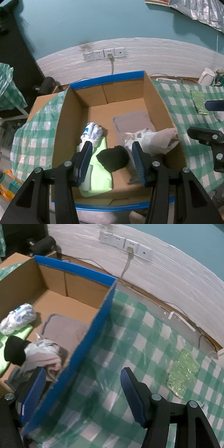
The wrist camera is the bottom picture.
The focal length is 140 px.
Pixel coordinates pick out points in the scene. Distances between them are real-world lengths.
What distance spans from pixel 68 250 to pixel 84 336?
1.038m

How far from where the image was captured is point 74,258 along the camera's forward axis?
952 mm

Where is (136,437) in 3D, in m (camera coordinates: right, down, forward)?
(0.063, 0.207, 0.225)

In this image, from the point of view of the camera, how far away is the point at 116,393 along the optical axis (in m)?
0.244

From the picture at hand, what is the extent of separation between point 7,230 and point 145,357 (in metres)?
1.024

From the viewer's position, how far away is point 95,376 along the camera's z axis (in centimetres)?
25.4

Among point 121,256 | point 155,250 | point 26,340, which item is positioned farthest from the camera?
point 121,256

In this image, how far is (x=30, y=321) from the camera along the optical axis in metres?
0.268

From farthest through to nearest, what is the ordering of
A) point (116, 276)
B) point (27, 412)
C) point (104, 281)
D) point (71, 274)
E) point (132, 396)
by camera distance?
point (116, 276), point (71, 274), point (104, 281), point (132, 396), point (27, 412)

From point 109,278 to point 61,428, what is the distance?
0.294 m

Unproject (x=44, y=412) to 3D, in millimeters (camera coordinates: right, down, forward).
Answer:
(-105, 128, 182)

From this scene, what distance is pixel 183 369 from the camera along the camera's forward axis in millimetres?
297

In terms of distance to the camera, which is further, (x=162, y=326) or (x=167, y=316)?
(x=167, y=316)

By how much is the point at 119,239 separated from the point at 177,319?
0.632 m

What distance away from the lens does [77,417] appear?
21.1cm

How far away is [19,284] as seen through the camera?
0.263 metres

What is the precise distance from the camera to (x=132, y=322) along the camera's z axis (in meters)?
0.323

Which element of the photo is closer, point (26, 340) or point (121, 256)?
point (26, 340)

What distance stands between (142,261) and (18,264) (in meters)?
0.665

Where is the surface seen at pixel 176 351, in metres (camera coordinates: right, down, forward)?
(0.165, 0.039, 0.319)

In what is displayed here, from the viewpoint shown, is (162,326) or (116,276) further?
(116,276)

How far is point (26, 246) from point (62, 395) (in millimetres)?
1073

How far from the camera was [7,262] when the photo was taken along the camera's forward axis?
0.366m
